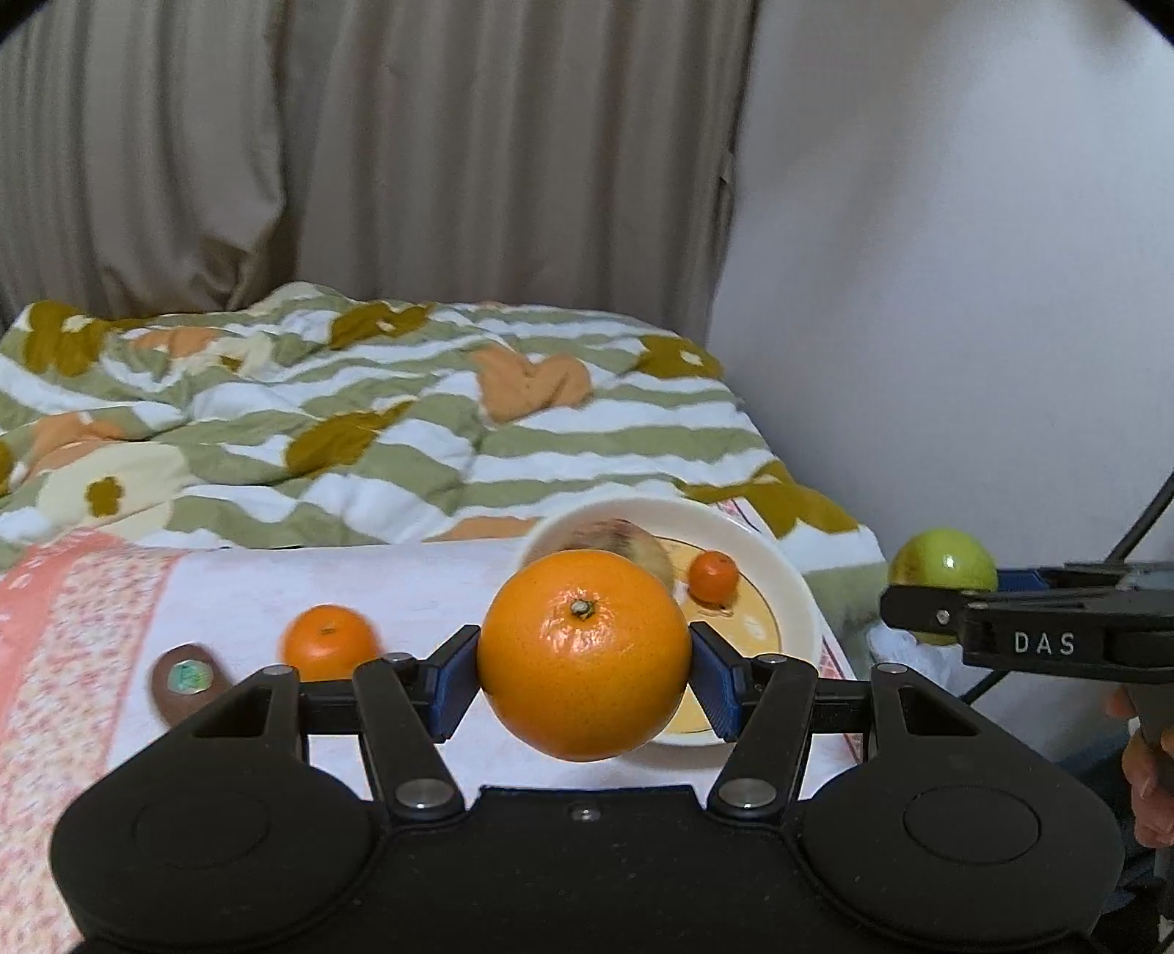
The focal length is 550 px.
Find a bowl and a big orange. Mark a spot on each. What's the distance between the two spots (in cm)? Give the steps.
Bowl: pixel (679, 521), depth ~ 41.0 cm
Big orange: pixel (585, 650), depth ~ 12.0 cm
Gap in the image plane ~ 7.4 cm
Depth gap = 41.0 - 12.0 = 29.0 cm
Straight-line distance = sqrt(gap in the image plane**2 + depth gap**2) = sqrt(7.4**2 + 29.0**2) = 29.9 cm
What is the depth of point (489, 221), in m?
1.23
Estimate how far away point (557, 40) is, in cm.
93.6
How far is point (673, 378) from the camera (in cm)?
105.0
